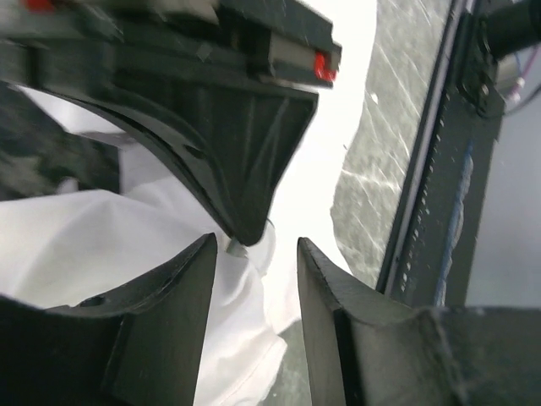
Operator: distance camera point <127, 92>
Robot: 75 millimetres.
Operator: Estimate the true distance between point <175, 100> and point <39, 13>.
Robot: 33 millimetres.
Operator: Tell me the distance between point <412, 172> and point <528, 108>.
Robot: 308 millimetres.
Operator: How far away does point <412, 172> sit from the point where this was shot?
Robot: 372 millimetres.
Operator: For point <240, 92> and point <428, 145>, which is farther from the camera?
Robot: Point <428, 145>.
